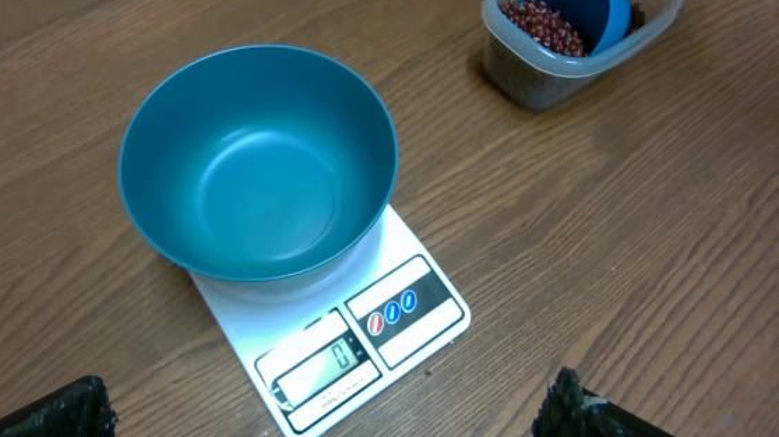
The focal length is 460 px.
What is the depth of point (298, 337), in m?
0.307
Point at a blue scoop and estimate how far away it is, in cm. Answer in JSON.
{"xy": [606, 24], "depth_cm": 35.7}
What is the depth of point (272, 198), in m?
0.332
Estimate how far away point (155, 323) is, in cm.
33.2
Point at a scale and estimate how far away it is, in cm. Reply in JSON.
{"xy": [334, 327], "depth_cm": 31.1}
